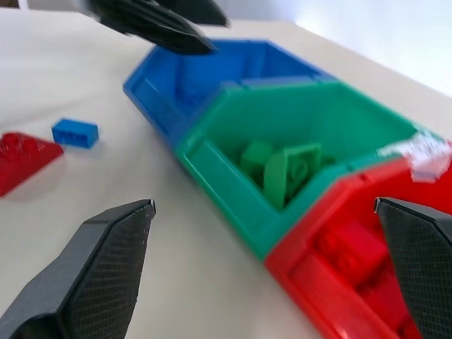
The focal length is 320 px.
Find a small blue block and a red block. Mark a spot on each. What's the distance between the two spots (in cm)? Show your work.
Small blue block: at (69, 132), depth: about 27.2 cm
Red block: at (22, 154), depth: about 23.6 cm
Difference across the image: about 2.6 cm
Depth difference = 27.2 - 23.6 = 3.6 cm
Straight-line distance = sqrt(difference across the image^2 + depth difference^2) = sqrt(2.6^2 + 3.6^2) = 4.4 cm
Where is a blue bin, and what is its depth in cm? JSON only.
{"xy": [172, 87], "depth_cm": 33.9}
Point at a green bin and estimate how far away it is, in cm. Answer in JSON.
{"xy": [324, 112], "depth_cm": 31.8}
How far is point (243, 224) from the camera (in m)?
0.205
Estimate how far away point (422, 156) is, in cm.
22.4
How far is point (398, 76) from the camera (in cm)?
67.1
